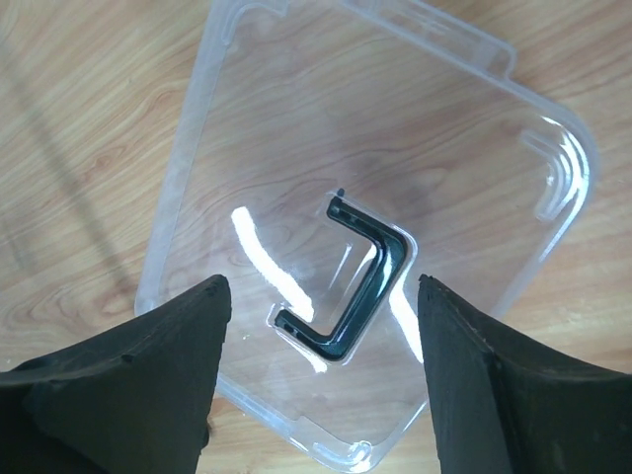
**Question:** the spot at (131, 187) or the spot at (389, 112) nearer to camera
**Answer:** The spot at (389, 112)

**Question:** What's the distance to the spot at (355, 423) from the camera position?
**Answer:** 9.9 inches

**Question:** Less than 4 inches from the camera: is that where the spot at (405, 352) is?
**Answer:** No

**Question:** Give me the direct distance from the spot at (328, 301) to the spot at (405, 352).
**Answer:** 1.9 inches

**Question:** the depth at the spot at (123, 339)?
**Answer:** 3.6 inches

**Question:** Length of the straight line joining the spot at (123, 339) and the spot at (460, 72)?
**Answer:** 6.0 inches

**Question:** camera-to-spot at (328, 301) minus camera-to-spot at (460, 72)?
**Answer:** 2.4 inches

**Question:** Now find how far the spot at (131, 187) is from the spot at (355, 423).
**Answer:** 7.6 inches

